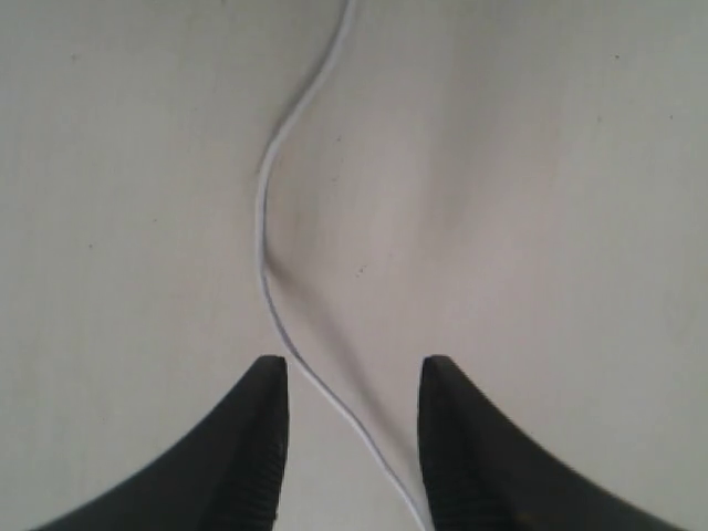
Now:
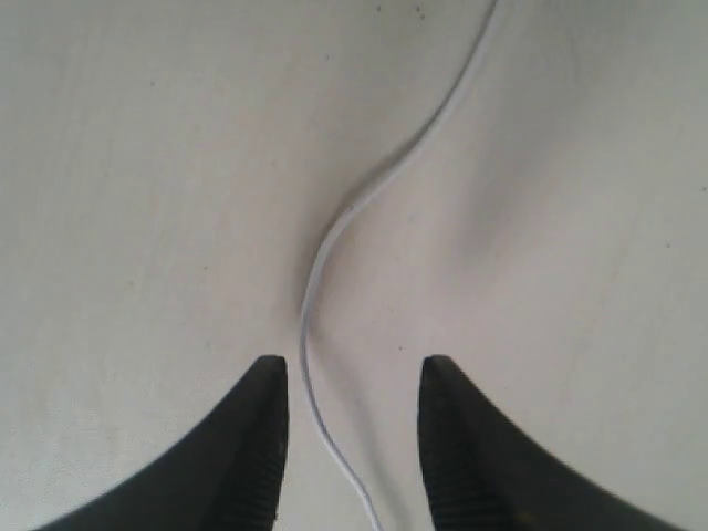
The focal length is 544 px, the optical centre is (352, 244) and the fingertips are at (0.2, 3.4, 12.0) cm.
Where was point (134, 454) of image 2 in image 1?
[121, 417]
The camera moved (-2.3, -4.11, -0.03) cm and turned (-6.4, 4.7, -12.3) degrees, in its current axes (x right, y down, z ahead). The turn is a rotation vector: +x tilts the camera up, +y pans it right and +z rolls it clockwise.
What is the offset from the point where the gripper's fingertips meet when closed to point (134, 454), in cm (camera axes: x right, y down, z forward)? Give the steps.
In image 1: (121, 417)
Lens distortion: small
With the camera's turn undone = (121, 417) rotated by (6.4, -4.7, 12.3) degrees = (47, 300)
Shift in y = 300 − 454 = -154 px
Pixels from centre = 300 − 244 = 56 px
Depth = (focal length × move down − pixels from centre × move ahead) ÷ shift = (544 × (-4.11) − 56 × (-0.03)) ÷ (-154) = (-2235.84 − (-1.68)) ÷ (-154) = -2234.16 ÷ (-154) = 14.5 cm
Right of the camera = (x − centre x) × depth ÷ focal length = (134 − 352) × 14.5 ÷ 544 = -5.8 cm
Down from the camera = (y − centre y) × depth ÷ focal length = (454 − 244) × 14.5 ÷ 544 = 5.6 cm
From the fingertips = (right, down, depth) − fingertips = (-5.8, 5.6, 14.5) − (0.2, 3.4, 12.0) = (-6.0, 2.2, 2.5) cm
Between the fingers? no
